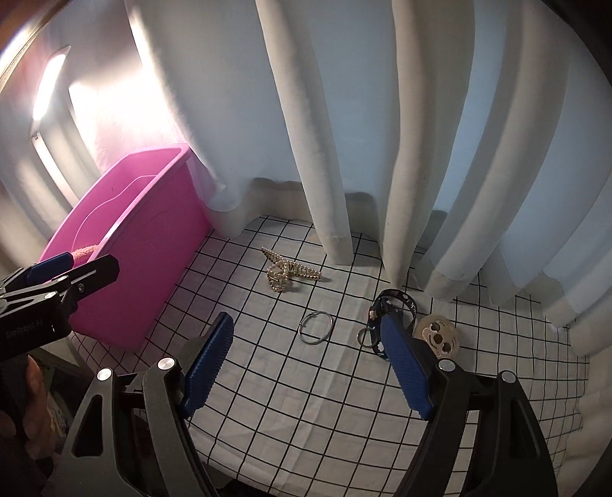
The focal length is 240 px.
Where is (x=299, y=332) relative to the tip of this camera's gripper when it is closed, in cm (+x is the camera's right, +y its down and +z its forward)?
(-1.4, 6.5, 19.7)

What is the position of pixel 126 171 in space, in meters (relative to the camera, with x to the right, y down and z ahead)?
(-0.404, -0.200, 0.381)

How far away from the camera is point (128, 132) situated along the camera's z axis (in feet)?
1.10

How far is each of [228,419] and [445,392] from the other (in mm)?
306

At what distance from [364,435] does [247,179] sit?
442 millimetres

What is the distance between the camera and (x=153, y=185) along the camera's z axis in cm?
25.7

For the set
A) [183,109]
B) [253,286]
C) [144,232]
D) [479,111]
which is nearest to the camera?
[479,111]

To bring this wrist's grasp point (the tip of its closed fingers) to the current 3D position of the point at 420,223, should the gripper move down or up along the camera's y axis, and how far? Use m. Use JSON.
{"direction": "up", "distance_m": 0.079}

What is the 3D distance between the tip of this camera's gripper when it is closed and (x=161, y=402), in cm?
9.1

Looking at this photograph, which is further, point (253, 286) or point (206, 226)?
point (206, 226)

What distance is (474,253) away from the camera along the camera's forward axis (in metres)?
0.23

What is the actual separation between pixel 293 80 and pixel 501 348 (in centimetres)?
46.1

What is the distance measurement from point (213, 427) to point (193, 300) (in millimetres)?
213

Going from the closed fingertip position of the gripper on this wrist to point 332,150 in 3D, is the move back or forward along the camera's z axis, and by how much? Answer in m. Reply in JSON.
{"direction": "forward", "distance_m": 0.095}

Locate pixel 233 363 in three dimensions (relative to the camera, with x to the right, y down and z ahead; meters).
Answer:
(-0.107, 0.148, 0.306)

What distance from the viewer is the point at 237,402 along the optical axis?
0.894 ft

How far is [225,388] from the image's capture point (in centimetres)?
28.4

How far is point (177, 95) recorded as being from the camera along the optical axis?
0.691 feet

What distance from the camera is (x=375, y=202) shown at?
0.35 m

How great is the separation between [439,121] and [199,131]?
0.958 feet

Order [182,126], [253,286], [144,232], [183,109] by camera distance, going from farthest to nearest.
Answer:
[253,286], [144,232], [182,126], [183,109]

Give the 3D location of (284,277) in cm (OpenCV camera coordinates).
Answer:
(-3.6, 2.5, 35.0)

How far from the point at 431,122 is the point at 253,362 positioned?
348mm

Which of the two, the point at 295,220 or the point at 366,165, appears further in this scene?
the point at 295,220

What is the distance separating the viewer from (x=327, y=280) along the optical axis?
372 mm

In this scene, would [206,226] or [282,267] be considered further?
[206,226]

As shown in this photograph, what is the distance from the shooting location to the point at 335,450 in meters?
0.23
